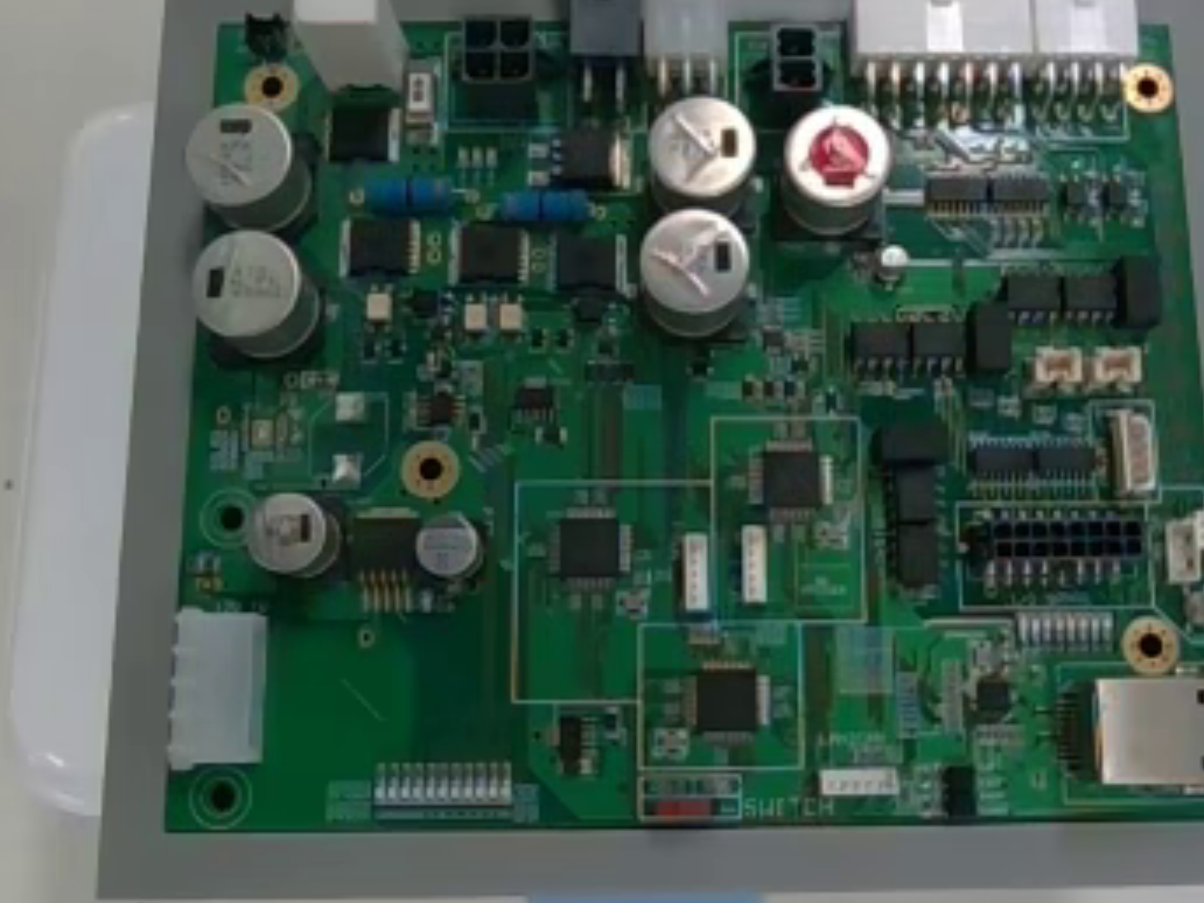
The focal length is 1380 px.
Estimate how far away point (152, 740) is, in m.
0.212
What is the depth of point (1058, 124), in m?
0.239
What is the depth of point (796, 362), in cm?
23.0
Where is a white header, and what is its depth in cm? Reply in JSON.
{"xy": [218, 684], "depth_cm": 21.1}
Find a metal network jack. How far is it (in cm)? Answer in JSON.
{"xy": [1170, 733], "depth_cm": 20.5}
